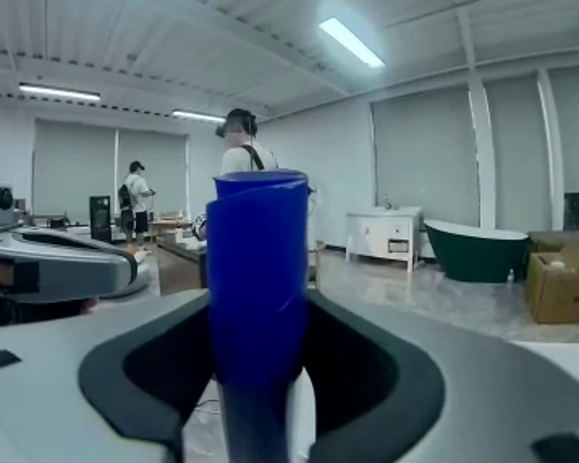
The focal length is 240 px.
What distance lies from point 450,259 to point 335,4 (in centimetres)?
313.6

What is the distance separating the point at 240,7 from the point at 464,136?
134.40 inches

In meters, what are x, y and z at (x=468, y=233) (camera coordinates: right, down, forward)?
(2.132, 0.118, 2.653)

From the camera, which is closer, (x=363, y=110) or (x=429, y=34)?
(x=429, y=34)

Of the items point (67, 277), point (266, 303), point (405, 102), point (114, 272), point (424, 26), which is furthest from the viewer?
point (405, 102)

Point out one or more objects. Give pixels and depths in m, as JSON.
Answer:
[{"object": "tall blue plastic bottle", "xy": [261, 314], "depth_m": 0.070}]

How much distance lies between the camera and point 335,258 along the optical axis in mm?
4129

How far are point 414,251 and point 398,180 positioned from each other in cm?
115.3

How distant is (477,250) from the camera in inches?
99.91

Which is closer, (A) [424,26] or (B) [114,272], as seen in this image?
(B) [114,272]

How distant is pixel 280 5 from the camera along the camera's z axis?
66.16 inches

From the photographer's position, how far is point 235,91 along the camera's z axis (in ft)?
12.45

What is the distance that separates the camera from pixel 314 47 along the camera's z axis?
2483 mm

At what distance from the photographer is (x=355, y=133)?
3978 millimetres

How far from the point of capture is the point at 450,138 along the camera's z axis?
10.200 ft

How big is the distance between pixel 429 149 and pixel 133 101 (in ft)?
17.71

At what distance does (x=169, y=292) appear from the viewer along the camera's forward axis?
6.881 feet

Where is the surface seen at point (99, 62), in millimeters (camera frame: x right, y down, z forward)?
(-2589, -2159, 2193)
